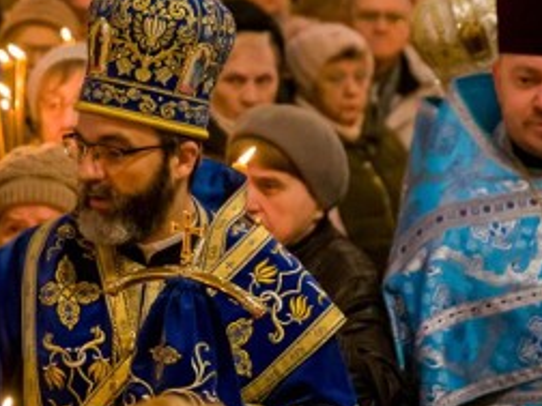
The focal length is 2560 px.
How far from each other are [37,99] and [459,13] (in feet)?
5.83

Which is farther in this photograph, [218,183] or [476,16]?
[476,16]

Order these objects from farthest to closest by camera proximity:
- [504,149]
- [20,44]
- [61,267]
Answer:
1. [20,44]
2. [504,149]
3. [61,267]

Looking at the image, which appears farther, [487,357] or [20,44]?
[20,44]

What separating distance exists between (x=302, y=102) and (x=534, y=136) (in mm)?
2649

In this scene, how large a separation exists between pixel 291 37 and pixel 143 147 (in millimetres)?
4375

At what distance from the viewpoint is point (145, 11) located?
14.7 ft

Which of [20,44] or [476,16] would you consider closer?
[476,16]

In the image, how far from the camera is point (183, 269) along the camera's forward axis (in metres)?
4.43

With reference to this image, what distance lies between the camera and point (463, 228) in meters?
5.22

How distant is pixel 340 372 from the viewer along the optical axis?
4458 mm

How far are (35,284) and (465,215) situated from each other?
111 cm

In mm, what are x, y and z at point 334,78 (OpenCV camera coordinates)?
(189, -372, 7646)

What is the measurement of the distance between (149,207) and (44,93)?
8.72 ft

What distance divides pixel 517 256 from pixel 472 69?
54cm

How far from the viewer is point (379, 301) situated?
548 cm

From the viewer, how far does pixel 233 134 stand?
241 inches

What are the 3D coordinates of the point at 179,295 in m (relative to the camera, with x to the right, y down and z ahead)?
(-0.16, 0.16, 4.39)

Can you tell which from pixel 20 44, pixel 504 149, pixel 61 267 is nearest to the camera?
pixel 61 267

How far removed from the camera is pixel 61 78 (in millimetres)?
6968

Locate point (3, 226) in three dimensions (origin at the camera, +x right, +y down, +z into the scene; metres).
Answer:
(-0.60, 0.05, 5.75)

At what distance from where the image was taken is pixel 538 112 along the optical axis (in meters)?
5.19

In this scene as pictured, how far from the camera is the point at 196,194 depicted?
4.62m
